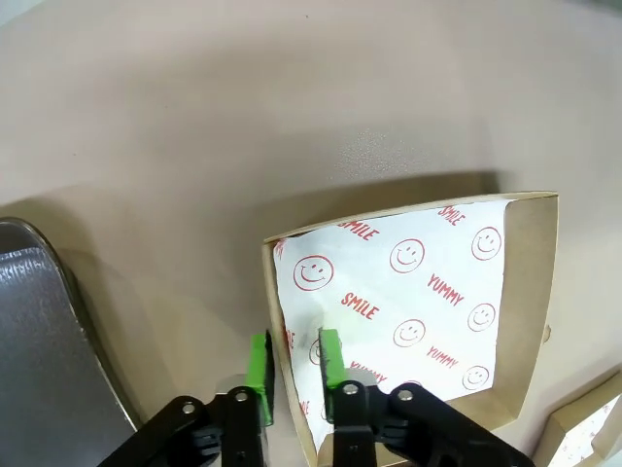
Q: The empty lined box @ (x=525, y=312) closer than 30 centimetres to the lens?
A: Yes.
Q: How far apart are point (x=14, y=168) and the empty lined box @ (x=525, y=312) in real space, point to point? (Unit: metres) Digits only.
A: 0.279
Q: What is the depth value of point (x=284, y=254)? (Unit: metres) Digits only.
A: 0.151
